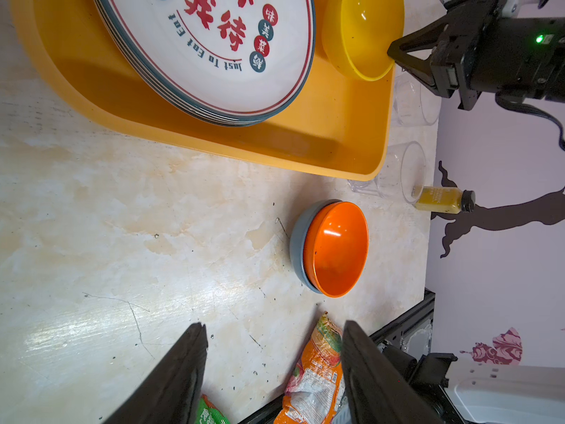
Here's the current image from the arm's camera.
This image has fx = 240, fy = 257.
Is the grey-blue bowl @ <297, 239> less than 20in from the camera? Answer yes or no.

yes

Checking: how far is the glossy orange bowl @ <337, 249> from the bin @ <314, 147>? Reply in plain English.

roughly 5.6in

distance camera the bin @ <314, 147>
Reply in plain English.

13.1in from the camera.

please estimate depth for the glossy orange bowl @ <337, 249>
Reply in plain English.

It's 13.9in away.

